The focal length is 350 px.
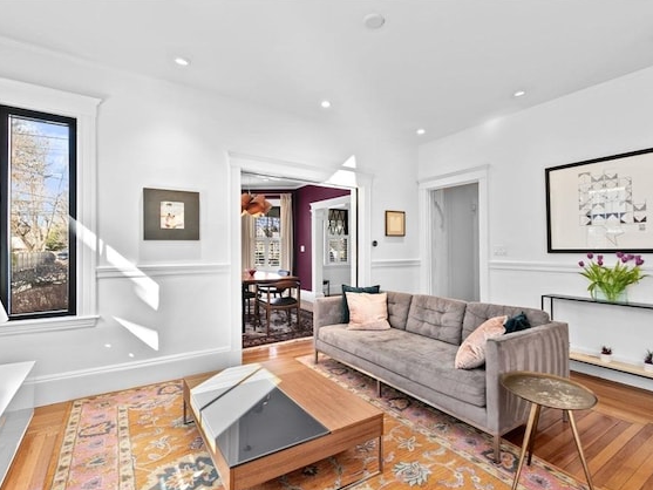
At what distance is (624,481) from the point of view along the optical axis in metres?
1.83

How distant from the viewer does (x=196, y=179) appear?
3.64 metres

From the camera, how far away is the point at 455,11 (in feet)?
7.78

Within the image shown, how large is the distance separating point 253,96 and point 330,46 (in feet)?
4.16

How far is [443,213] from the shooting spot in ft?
18.5

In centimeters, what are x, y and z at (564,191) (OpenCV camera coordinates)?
(252, -56, 361)

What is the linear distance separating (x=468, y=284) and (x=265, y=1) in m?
5.14

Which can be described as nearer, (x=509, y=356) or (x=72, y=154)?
(x=509, y=356)

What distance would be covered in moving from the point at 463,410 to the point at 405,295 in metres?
1.54

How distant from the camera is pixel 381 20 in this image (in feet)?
8.11

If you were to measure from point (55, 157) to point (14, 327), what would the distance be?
1.40 metres

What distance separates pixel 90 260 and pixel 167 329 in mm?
904

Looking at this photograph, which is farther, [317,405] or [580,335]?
[580,335]

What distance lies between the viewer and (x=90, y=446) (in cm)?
233

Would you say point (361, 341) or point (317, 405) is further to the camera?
point (361, 341)

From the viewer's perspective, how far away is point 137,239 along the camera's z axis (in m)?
3.35

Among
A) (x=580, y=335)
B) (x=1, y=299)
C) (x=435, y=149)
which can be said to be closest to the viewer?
(x=1, y=299)

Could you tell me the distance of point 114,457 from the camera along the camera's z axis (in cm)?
219

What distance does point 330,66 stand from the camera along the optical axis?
312 cm

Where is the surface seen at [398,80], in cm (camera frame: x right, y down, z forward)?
(69, -158, 336)

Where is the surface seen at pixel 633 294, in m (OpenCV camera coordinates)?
(2.83, 0.46, 3.12)

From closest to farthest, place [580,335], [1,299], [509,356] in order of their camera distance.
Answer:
[509,356] < [1,299] < [580,335]

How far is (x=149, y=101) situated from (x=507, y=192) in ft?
13.1
